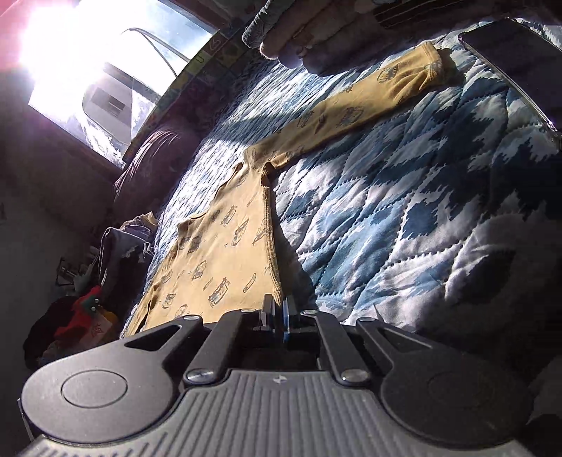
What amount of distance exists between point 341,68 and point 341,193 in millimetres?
298

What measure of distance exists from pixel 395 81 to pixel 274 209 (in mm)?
181

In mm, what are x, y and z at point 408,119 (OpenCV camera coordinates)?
(105, -94, 175)

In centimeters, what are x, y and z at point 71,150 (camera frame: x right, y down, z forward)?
(-171.8, -71.9, 160.6)

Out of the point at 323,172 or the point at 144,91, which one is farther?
the point at 144,91

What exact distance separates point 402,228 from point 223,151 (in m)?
0.574

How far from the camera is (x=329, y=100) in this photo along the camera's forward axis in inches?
11.67

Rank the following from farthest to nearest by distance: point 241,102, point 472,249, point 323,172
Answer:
point 241,102 → point 323,172 → point 472,249

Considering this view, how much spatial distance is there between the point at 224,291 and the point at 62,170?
240.6 cm

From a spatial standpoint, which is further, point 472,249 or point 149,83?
point 149,83

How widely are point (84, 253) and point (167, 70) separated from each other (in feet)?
5.374

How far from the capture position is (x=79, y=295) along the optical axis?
1320 millimetres

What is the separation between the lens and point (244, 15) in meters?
1.280

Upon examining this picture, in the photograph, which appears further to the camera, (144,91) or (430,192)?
(144,91)

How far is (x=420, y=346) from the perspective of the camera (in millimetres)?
66

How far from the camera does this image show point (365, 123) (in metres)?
0.218

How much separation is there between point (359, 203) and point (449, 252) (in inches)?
3.14

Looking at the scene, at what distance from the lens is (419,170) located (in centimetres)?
14.4

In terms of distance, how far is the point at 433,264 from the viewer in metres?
0.115

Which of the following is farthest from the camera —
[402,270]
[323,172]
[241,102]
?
[241,102]

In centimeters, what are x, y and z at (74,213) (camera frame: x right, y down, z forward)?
(-187.4, -21.9, 189.5)

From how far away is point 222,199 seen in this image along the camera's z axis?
405mm

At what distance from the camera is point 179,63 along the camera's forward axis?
1441 mm
